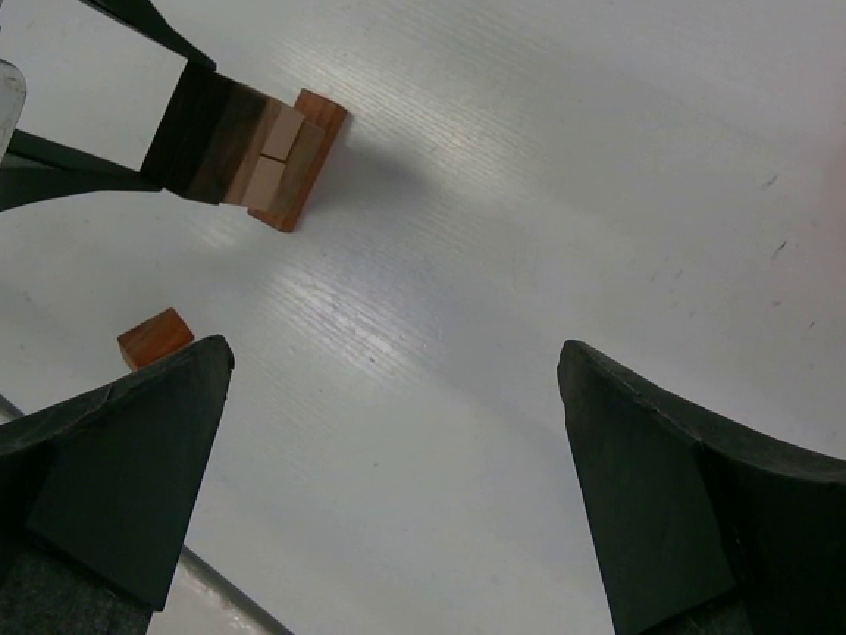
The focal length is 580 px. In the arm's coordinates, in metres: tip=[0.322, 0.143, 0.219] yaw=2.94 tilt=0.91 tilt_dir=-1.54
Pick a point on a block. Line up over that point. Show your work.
Block: at (160, 334)
Where the gripper would land: (506, 310)
Offset right in the image ≈ -0.239 m
Offset up in the image ≈ -0.020 m
Image right, in the arm's axes = (cos(yaw), sin(yaw)) = (cos(2.94), sin(2.94)) = (-0.980, 0.200)
Image up, in the arm's axes = (-sin(yaw), cos(yaw)) = (-0.200, -0.980)
Move = offset right × image right + offset up × image up = -0.239 × (-0.980, 0.200) + (-0.020) × (-0.200, -0.980) = (0.238, -0.028) m
Target = tip + move = (0.322, 0.143) + (0.238, -0.028) = (0.560, 0.115) m
Length of the move = √(0.238² + (-0.028)²) = 0.240 m
Lined up before moving (within 0.02 m)? 0.240 ≥ 0.02, so no
